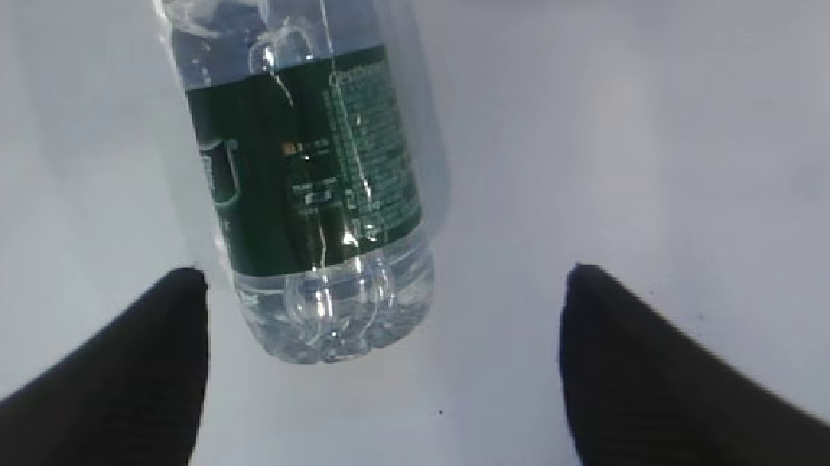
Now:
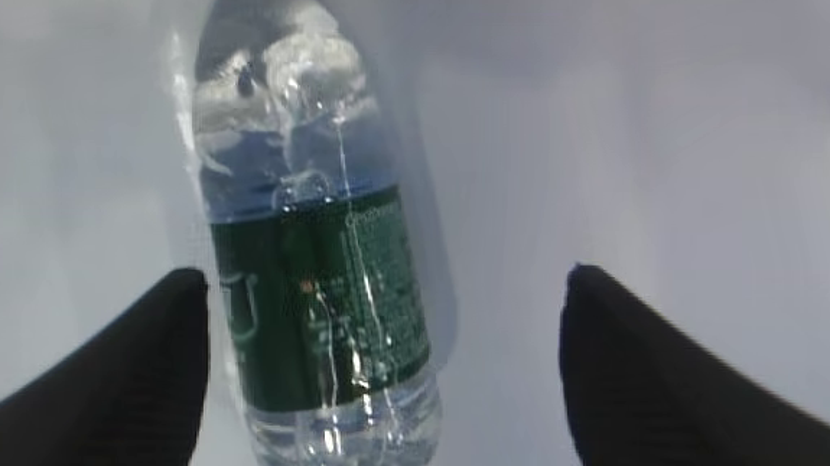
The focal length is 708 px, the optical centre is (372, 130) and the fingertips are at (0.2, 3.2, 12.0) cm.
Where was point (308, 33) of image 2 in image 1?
out of view
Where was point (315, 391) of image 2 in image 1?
[303, 254]
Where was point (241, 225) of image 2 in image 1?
[218, 88]
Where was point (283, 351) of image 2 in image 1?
[268, 215]
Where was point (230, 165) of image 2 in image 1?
[202, 24]
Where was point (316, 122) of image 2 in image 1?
out of view
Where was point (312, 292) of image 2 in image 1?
[295, 154]
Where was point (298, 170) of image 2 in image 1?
[276, 27]
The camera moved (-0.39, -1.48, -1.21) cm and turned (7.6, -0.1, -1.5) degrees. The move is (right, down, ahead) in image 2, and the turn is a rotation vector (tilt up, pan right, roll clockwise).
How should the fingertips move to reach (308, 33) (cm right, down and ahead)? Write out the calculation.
Match in image 1: out of view, so can't triangulate
Depth by eye: about 22.0 cm
Right of the camera = (x - centre x) * depth / focal length = (308 - 372) * 22.0 / 708 = -2.0 cm
Down from the camera = (y - centre y) * depth / focal length = (33 - 130) * 22.0 / 708 = -3.0 cm
From the fingertips = (right, down, depth) - fingertips = (-2.0, -3.0, 22.0) - (0.2, 3.2, 12.0) = (-2.2, -6.2, 10.0) cm
Is that point where the fingertips would close? no
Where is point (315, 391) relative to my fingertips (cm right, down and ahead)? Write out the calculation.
Match in image 1: (303, 254)
Lens distortion: small
Without the rotation = (303, 254) rotated by (-7.6, 0.1, 1.5) degrees = (297, 352)
Shift in y = 352 - 391 = -39 px
Pixels from centre = 352 - 130 = 222 px
Depth = (focal length * move down - pixels from centre * move ahead) / shift = (708 * (-1.48) - 222 * (-1.21)) / (-39) = (-1047.84 - (-268.62)) / (-39) = -779.22 / (-39) = 20.0 cm
Right of the camera = (x - centre x) * depth / focal length = (315 - 372) * 20.0 / 708 = -1.6 cm
Down from the camera = (y - centre y) * depth / focal length = (391 - 130) * 20.0 / 708 = 7.4 cm
From the fingertips = (right, down, depth) - fingertips = (-1.6, 7.4, 20.0) - (0.2, 3.2, 12.0) = (-1.8, 4.2, 8.0) cm
Is that point where the fingertips would close? no
